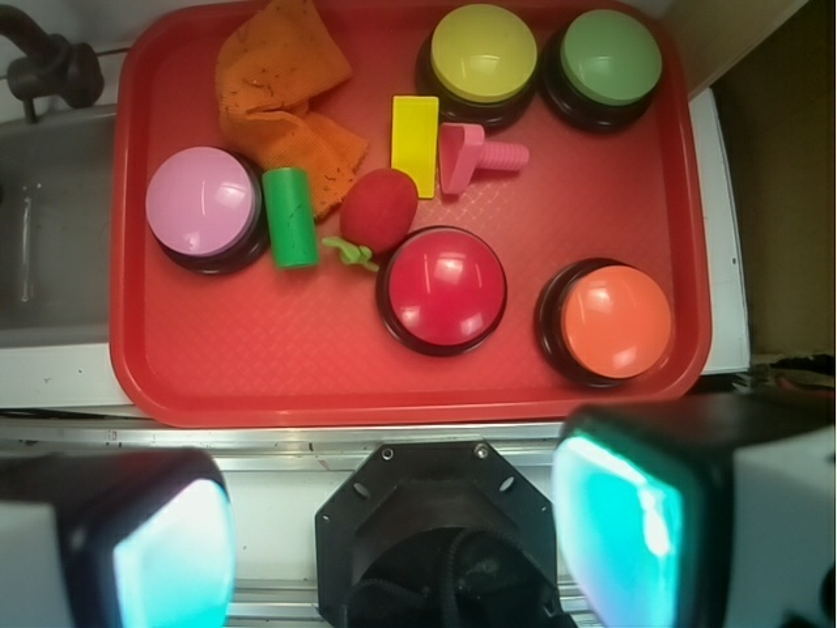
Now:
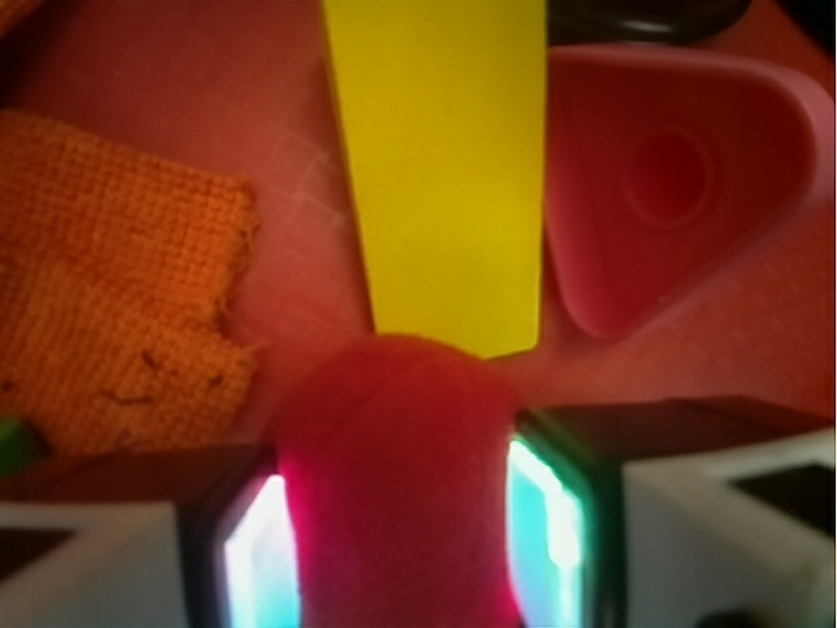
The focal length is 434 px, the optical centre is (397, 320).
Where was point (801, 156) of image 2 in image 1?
[464, 137]
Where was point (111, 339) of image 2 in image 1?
[331, 164]
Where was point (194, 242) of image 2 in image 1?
[352, 152]
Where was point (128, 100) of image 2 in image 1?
[344, 118]
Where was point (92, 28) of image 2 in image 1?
[339, 99]
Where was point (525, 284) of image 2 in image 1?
[430, 177]
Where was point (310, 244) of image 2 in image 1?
[379, 160]
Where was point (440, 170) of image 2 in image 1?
[411, 143]
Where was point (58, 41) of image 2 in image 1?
[329, 100]
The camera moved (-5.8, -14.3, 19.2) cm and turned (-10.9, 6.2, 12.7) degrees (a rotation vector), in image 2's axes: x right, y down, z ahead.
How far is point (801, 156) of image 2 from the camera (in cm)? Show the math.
Same point in image 1: (464, 137)
Lens distortion: too large to triangulate
Depth by eye ≈ 4.0 cm
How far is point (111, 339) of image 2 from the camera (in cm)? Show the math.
Same point in image 1: (331, 164)
Lens distortion: too large to triangulate
Depth by eye ≈ 6.3 cm
